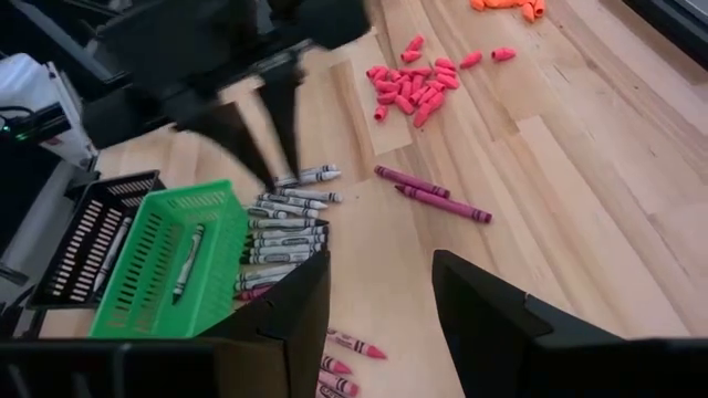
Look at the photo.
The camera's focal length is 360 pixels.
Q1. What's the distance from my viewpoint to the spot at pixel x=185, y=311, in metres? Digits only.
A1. 0.354

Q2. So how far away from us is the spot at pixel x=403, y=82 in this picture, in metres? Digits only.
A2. 0.408

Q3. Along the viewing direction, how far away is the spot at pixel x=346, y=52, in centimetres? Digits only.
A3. 48.7

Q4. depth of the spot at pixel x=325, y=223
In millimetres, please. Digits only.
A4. 352

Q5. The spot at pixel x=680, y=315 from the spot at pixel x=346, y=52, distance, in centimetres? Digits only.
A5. 43.6

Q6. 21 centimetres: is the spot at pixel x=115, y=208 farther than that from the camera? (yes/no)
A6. Yes

